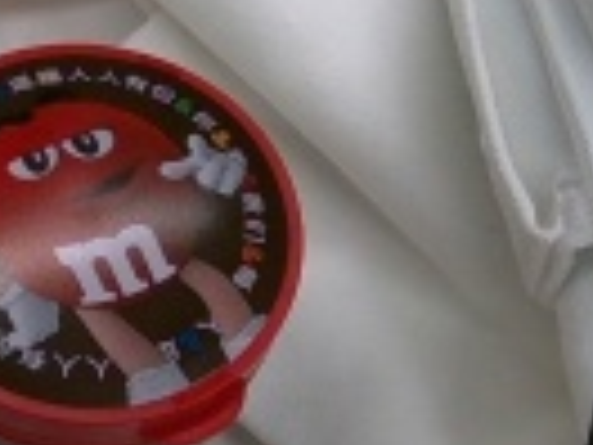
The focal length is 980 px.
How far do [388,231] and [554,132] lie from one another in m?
0.055

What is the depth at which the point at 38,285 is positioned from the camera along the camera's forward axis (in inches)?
5.20

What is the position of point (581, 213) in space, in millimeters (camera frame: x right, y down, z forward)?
(44, -1, 175)

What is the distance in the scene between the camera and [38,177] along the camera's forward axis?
14.1cm

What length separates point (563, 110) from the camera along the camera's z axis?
0.605 ft

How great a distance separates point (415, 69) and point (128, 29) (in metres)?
0.075

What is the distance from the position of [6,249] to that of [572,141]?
9.9 centimetres

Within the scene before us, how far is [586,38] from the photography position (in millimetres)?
191

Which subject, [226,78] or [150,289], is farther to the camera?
[226,78]

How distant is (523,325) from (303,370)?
0.045 meters

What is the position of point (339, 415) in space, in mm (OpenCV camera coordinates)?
(8, 39, 204)

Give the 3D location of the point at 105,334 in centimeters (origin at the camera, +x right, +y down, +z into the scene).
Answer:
(-2.6, 1.5, 13.2)

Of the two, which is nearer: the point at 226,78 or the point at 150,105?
the point at 150,105

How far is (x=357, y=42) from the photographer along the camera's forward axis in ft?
0.724

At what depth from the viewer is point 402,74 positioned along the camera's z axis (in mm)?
220

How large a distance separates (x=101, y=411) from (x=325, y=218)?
113mm

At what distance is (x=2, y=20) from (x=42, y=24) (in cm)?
1.0

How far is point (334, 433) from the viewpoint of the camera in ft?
0.659

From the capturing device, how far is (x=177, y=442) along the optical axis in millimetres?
134

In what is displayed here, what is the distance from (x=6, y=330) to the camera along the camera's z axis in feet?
0.421
